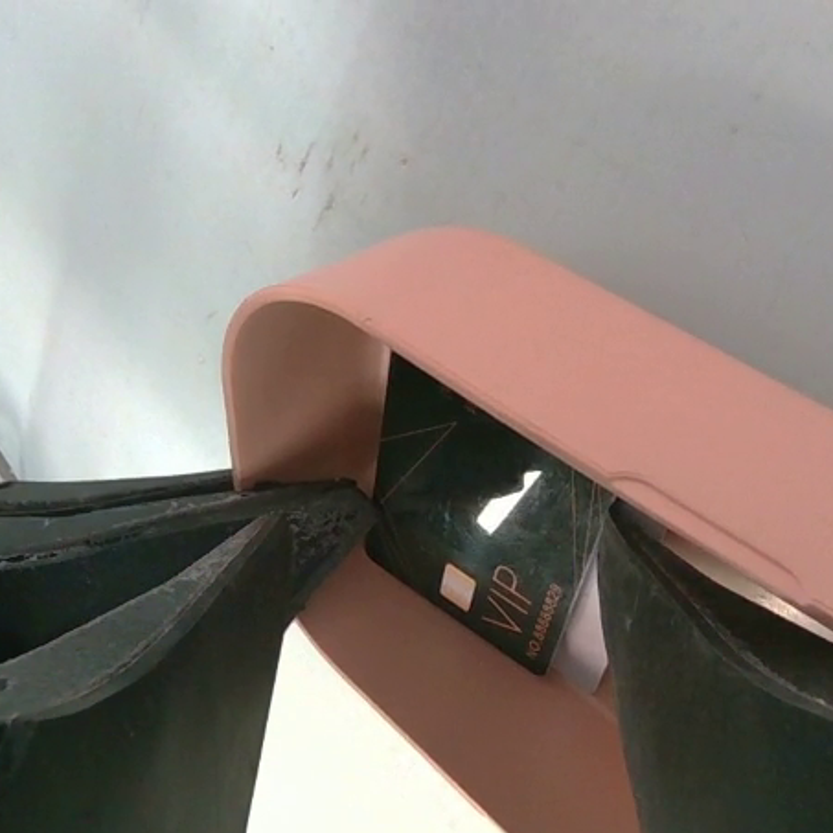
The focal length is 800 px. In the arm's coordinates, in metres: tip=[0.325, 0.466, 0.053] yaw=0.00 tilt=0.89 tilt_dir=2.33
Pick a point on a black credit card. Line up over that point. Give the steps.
Black credit card: pixel (490, 506)
Where the gripper would land: (493, 507)
Error right in the picture: about -0.001 m
Error up in the picture: about 0.000 m
Picture right, in the arm's axes = (cos(yaw), sin(yaw)) = (cos(0.00), sin(0.00)) = (1.000, 0.000)
Picture up, in the arm's axes = (-sin(yaw), cos(yaw)) = (0.000, 1.000)
Move = error right * picture right + error up * picture up = -0.001 * (1.000, 0.000) + 0.000 * (0.000, 1.000) = (-0.001, 0.000) m
New position = tip + move = (0.325, 0.466) + (-0.001, 0.000) = (0.324, 0.466) m
Length of the move = sqrt((-0.001)^2 + 0.000^2) = 0.001 m
Lined up before the move (within 0.02 m)? 0.001 < 0.02, so yes
